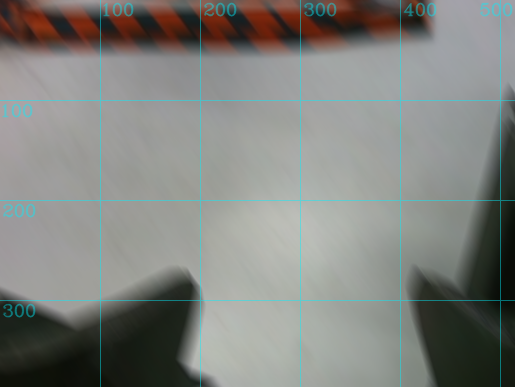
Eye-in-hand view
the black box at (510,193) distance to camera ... 29.2 centimetres
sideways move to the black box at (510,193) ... Right 16.1 centimetres
